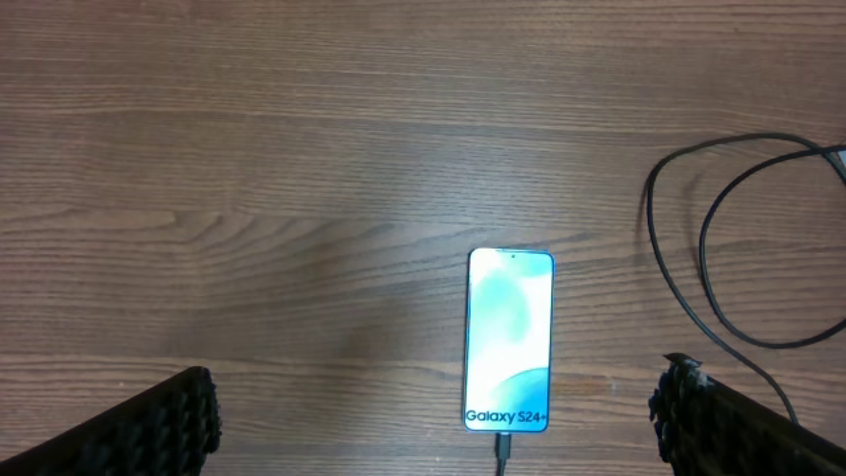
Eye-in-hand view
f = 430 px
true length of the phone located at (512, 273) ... 0.16 m
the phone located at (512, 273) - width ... 0.07 m
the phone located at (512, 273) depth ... 0.37 m
